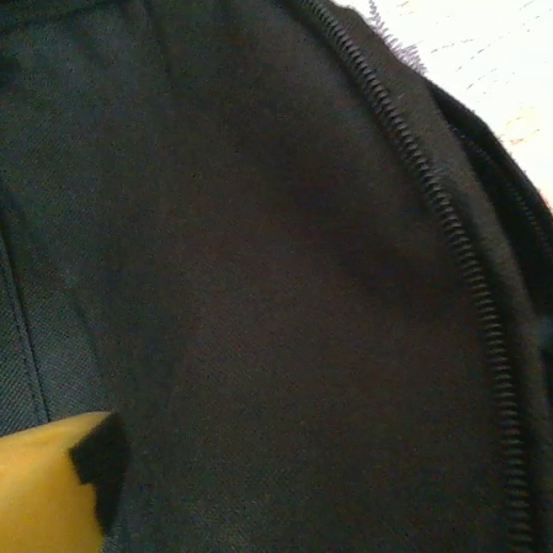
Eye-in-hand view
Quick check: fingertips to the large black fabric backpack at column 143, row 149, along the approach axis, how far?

Roughly 127 millimetres.

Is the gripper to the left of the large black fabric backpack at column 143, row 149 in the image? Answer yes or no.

No

